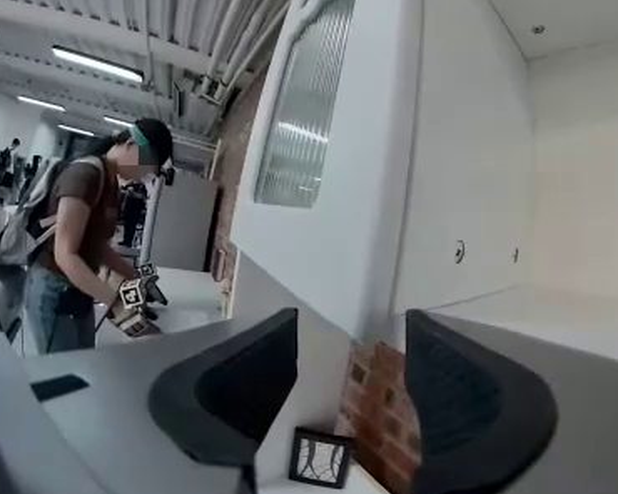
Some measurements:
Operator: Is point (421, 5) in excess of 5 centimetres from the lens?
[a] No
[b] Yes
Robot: b
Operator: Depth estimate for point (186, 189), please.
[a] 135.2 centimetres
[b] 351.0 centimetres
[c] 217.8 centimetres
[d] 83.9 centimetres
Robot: c
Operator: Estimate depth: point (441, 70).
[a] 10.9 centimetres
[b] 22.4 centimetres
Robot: a
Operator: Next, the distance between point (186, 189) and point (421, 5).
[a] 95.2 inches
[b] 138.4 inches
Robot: a
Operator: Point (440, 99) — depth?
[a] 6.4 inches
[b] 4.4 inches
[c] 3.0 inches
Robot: b
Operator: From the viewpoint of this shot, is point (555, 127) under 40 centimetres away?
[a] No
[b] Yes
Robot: b
